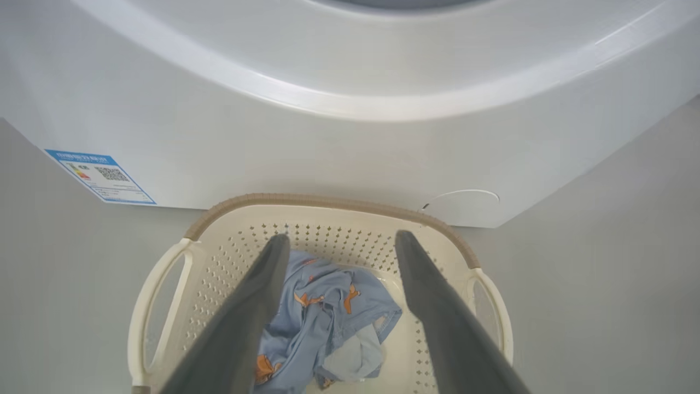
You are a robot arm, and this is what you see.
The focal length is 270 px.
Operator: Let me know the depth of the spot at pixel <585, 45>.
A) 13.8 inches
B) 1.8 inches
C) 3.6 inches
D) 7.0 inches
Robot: D
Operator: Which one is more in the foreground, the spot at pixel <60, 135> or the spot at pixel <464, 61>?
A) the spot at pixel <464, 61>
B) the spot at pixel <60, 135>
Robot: A
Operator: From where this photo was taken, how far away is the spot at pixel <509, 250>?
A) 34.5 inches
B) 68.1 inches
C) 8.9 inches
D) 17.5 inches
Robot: D
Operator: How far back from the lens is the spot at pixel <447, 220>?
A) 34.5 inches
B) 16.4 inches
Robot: B
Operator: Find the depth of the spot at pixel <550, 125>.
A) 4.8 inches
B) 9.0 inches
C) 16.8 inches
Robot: B
